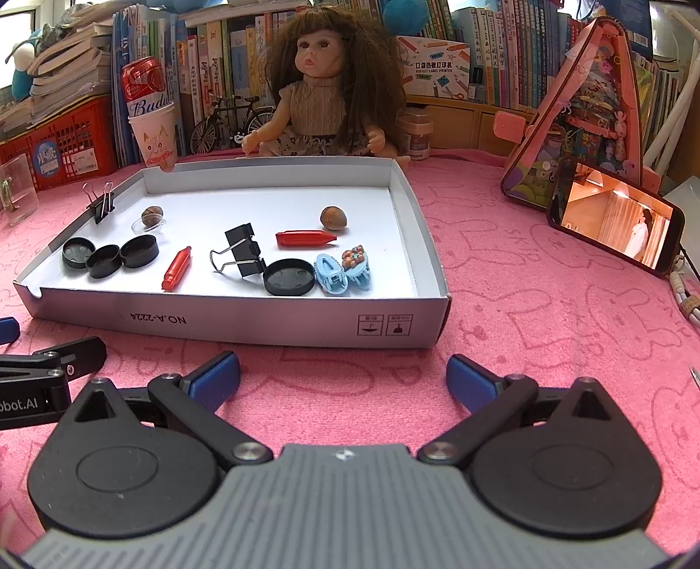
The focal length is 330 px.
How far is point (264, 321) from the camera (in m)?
0.155
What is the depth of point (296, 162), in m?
0.328
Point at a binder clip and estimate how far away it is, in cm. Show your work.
Pixel: (246, 250)
Endpoints: (226, 231), (242, 276)
Span in pixels = sqrt((242 - 226)^2 + (276 - 231)^2) = 48 px
Real span: about 3.2 cm
Depth = focal length * real span / span in pixels = 330 * 3.2 / 48 = 22.0 cm
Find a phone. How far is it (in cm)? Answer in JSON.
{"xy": [594, 206], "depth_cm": 26.2}
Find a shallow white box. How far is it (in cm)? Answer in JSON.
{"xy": [278, 194], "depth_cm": 32.3}
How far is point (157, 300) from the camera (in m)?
0.147
